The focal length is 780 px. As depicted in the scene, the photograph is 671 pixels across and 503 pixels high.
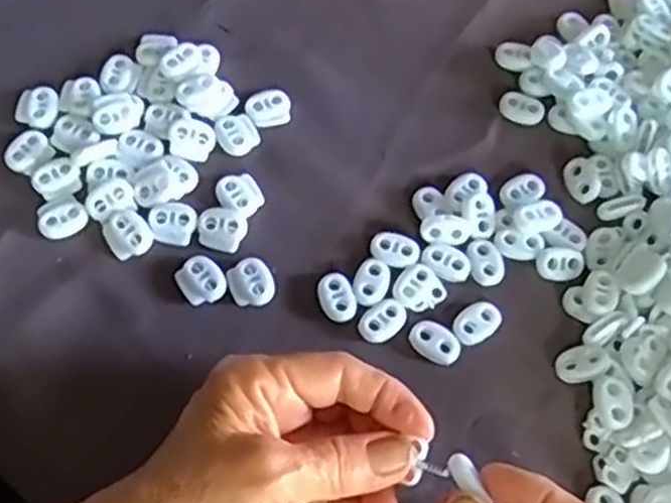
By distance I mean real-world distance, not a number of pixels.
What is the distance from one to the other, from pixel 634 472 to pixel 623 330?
0.196 feet

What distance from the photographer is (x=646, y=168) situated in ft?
1.223

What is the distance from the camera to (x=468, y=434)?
0.328 meters

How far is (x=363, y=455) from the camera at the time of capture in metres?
0.273

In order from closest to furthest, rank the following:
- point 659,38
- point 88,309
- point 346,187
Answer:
1. point 88,309
2. point 346,187
3. point 659,38

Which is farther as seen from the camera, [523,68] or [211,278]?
[523,68]

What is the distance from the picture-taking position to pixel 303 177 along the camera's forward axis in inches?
14.71

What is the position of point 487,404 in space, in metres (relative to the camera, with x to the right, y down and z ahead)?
(0.065, 0.066, 0.335)

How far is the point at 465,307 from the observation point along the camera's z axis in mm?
348

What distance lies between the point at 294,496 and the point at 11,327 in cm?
15.3

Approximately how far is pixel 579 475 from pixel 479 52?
0.219 meters

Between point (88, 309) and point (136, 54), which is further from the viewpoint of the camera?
point (136, 54)

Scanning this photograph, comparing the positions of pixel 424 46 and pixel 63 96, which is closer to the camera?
pixel 63 96

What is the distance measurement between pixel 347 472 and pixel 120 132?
199mm

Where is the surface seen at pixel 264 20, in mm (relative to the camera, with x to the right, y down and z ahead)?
(-38, -123, 417)

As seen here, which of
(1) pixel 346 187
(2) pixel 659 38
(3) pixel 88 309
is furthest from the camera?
(2) pixel 659 38

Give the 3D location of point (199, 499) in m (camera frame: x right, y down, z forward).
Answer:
(-0.043, 0.079, 0.245)

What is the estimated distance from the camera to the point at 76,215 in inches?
13.82

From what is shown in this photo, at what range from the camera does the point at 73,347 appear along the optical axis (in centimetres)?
32.9

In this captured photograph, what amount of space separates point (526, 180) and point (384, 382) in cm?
14.6

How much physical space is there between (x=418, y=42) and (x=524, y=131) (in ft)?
0.239

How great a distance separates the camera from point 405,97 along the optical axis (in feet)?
1.299

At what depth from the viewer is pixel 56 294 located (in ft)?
1.105
